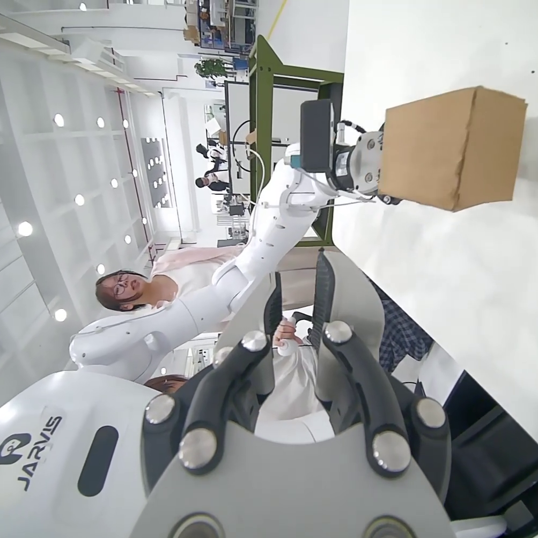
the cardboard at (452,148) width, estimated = 4.4in.
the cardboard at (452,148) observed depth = 7.1in.
